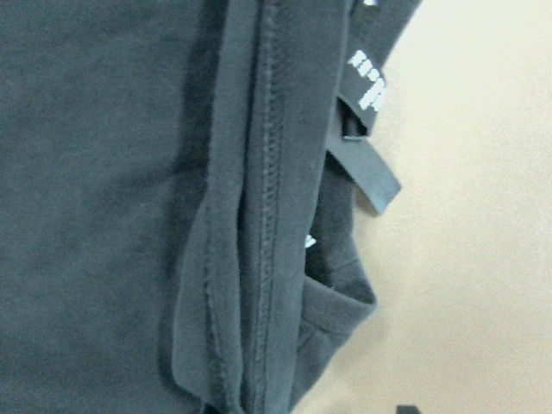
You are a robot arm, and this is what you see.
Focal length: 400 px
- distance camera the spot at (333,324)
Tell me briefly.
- Maybe 0.154 m.
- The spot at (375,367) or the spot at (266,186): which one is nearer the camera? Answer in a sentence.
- That would be the spot at (266,186).
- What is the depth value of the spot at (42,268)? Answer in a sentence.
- Its depth is about 0.153 m.
